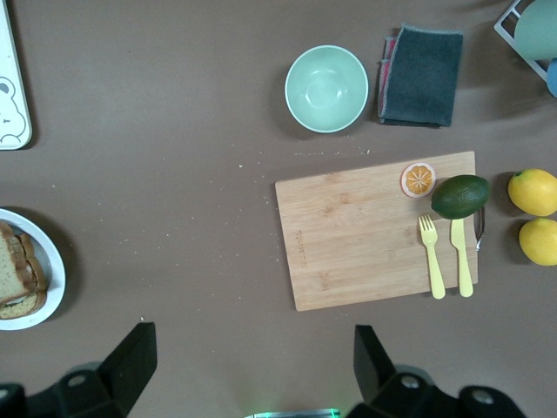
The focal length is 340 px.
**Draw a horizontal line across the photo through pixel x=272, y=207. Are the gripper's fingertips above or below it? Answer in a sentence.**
In the photo, the gripper's fingertips are below pixel x=272, y=207.

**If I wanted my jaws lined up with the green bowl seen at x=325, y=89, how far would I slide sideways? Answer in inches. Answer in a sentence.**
Relative to the jaws, the side-to-side position of the green bowl is 3.3 inches right.

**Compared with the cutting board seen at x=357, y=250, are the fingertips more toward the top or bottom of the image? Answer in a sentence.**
The fingertips are nearer the bottom of the image than the cutting board seen at x=357, y=250.

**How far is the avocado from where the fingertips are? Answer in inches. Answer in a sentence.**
Measured at the fingertips, my distance to the avocado is 17.4 inches.

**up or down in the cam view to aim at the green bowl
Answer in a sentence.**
Aiming the end effector at the green bowl requires, in the camera image, a move up.

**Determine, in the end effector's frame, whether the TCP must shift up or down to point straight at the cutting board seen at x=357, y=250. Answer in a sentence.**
In the gripper's own frame, pointing straight at the cutting board seen at x=357, y=250 requires the gripper to move down.

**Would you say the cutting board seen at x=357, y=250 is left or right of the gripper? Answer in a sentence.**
Compared with the jaws, the cutting board is off to the right.

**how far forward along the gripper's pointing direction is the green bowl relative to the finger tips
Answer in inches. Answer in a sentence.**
For the fingertips to be even with the green bowl, the arm must advance 15.1 inches.

